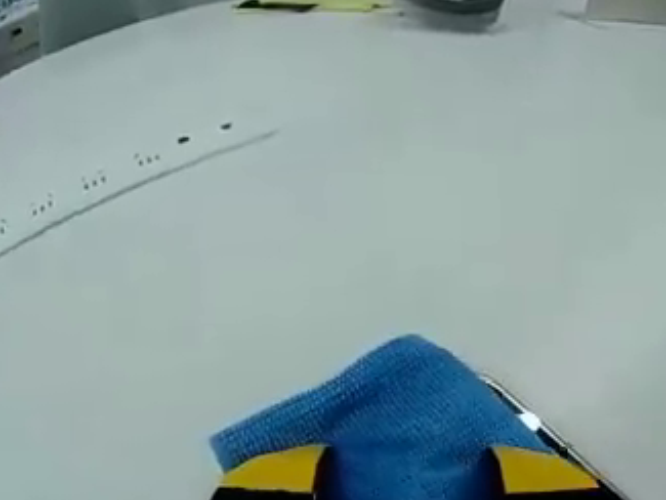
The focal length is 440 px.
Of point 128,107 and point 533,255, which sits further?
point 128,107

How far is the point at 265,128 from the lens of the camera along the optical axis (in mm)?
310

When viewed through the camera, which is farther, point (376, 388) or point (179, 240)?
point (179, 240)

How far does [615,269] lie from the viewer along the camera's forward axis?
191mm

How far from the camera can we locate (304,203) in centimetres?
23.8

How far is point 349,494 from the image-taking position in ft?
0.34

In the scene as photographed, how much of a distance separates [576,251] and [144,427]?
21.9 centimetres

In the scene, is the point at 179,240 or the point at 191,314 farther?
the point at 179,240

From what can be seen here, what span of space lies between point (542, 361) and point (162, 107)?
35.7 cm

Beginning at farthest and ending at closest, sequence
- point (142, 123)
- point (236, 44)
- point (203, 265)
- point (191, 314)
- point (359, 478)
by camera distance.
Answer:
point (236, 44), point (142, 123), point (203, 265), point (191, 314), point (359, 478)

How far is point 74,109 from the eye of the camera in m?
0.39

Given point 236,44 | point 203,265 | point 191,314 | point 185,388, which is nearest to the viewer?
point 185,388

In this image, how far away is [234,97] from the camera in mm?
357

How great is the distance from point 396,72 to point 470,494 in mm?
376

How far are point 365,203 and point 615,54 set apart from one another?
0.57 m

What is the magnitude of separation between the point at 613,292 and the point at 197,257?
20.8cm

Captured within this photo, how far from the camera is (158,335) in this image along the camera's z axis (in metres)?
0.18

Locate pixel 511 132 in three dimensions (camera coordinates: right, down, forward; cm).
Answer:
(13.1, -9.0, 29.7)

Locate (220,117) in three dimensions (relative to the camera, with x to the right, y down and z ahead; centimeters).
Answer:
(-9.2, -10.5, 32.9)

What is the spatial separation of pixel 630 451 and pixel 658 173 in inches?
9.45

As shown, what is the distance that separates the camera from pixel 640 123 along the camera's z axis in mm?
326

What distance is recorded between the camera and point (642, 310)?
0.556 feet

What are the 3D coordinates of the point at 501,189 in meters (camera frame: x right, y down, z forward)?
(0.099, -0.037, 0.243)
